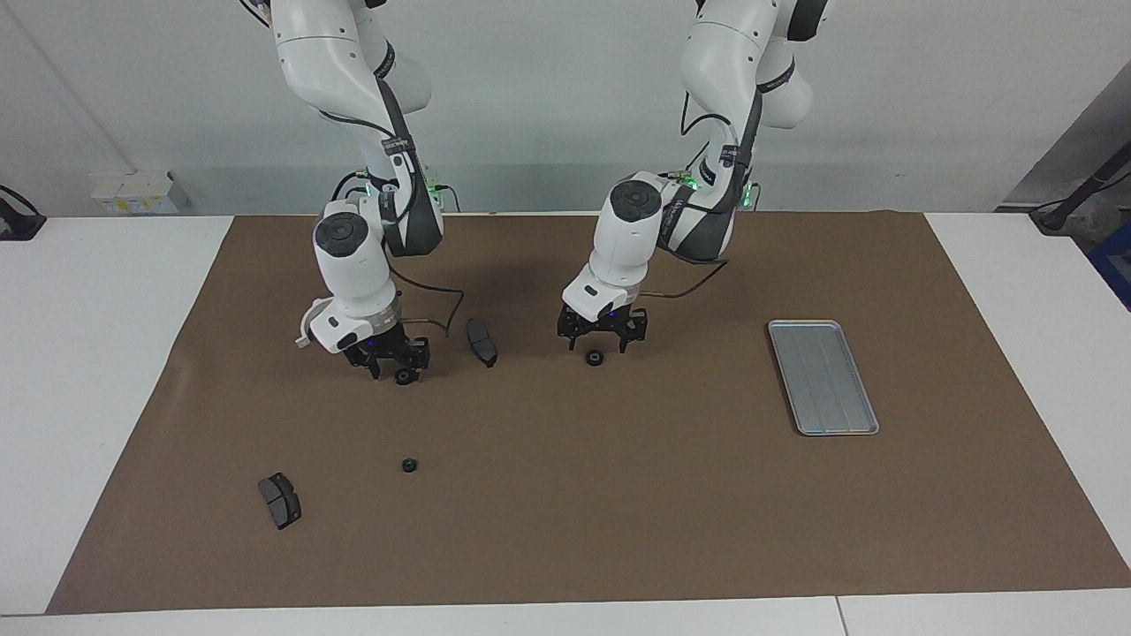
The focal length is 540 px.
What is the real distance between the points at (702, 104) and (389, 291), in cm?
53.4
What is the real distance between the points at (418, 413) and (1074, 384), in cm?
121.7
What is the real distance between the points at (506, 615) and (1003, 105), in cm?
214.9
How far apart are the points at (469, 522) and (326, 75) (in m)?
0.675
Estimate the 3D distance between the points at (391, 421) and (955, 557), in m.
0.924
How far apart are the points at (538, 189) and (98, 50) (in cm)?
132.1
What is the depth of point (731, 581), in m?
0.799
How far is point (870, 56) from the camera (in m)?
1.629
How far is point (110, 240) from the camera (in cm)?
117.0
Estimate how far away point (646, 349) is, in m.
1.039
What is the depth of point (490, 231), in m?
1.213
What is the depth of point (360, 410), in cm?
95.0
